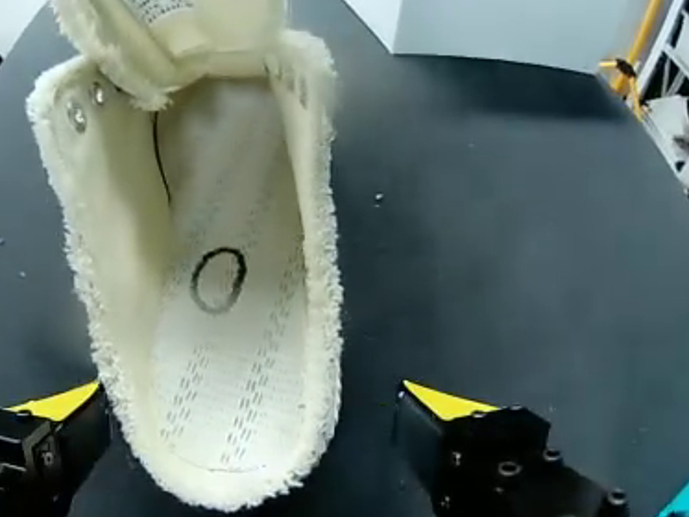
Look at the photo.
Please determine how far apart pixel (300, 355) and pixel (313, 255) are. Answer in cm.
5.3
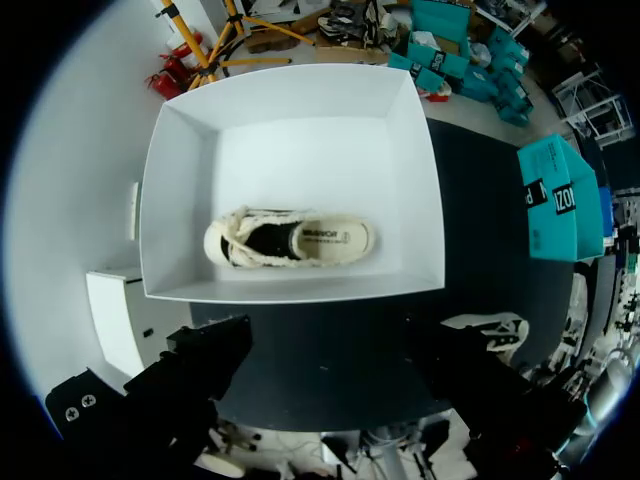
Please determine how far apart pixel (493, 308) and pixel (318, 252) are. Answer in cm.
40.9
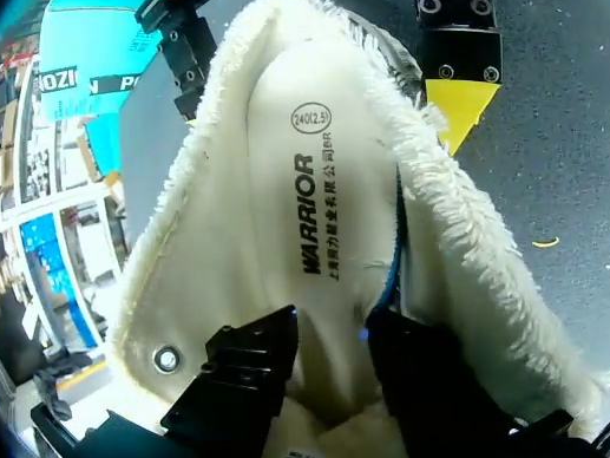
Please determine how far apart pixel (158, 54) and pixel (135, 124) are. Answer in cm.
10.9
